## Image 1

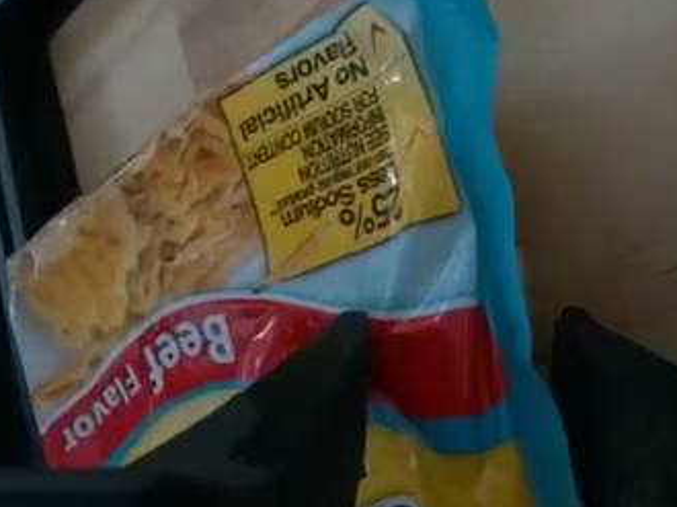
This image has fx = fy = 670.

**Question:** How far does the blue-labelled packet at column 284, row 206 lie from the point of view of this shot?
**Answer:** approximately 10.7 centimetres

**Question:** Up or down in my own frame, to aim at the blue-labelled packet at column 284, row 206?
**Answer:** up

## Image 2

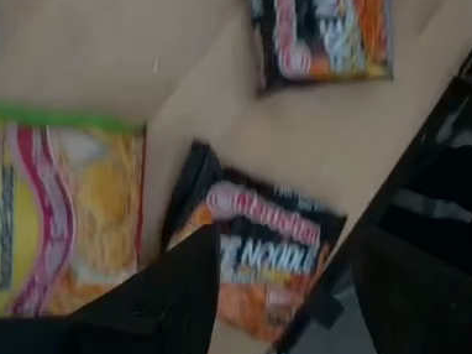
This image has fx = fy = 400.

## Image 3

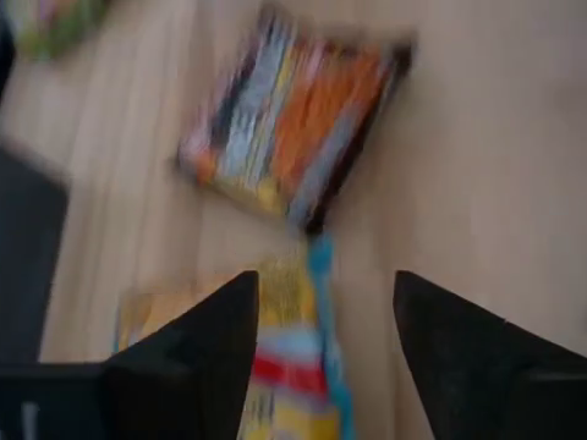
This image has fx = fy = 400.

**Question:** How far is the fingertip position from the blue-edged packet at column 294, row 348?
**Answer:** approximately 6.8 centimetres

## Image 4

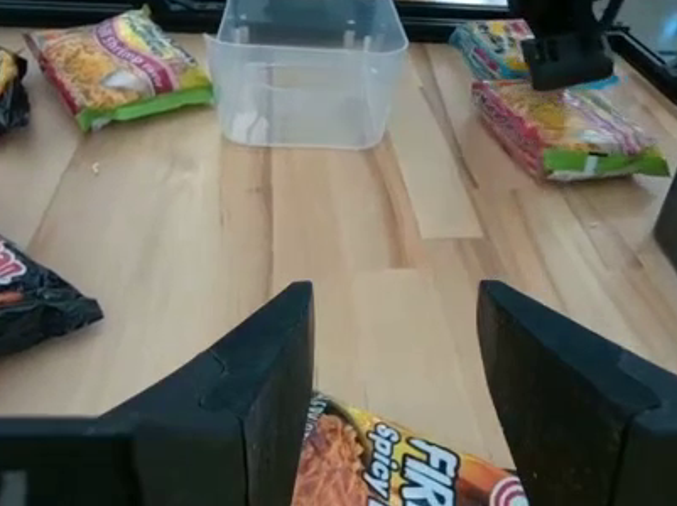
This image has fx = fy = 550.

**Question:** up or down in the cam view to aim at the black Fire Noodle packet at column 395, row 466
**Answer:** down

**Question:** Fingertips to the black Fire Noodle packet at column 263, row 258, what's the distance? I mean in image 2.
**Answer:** approximately 19.2 centimetres

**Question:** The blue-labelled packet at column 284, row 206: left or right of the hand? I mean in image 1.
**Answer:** left

